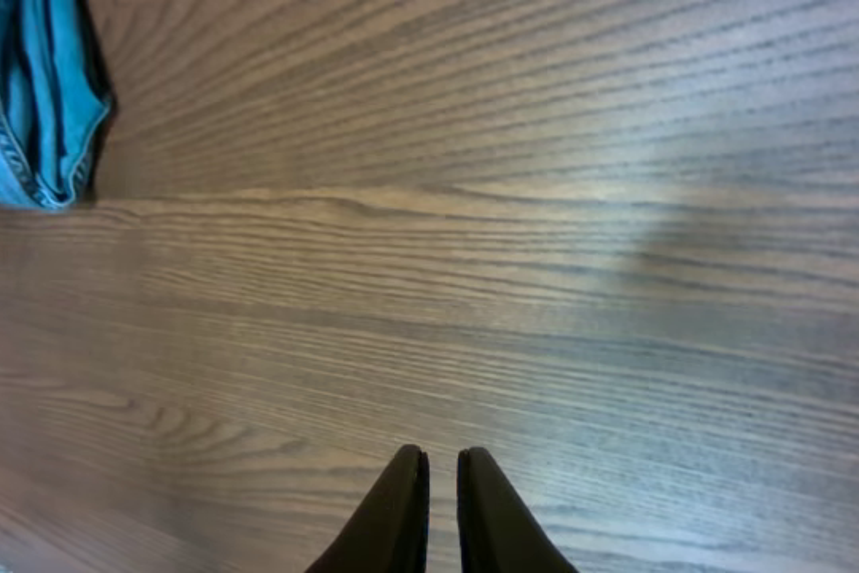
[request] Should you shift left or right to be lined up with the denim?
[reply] I'd say left.
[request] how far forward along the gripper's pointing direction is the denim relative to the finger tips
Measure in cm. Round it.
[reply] I'd say 32 centimetres.
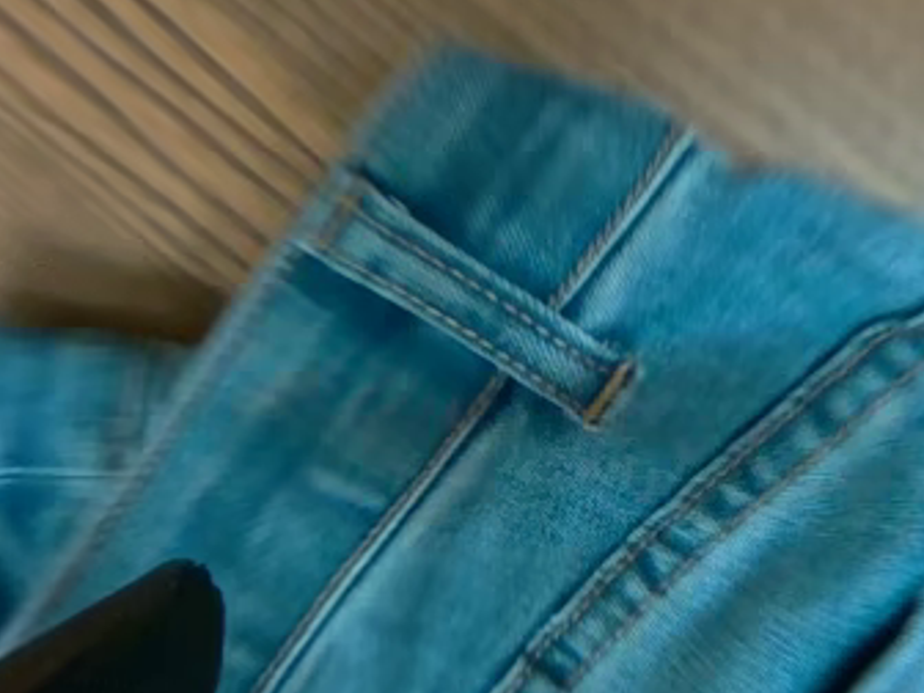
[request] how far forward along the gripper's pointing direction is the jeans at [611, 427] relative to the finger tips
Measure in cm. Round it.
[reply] I'd say 8 centimetres.
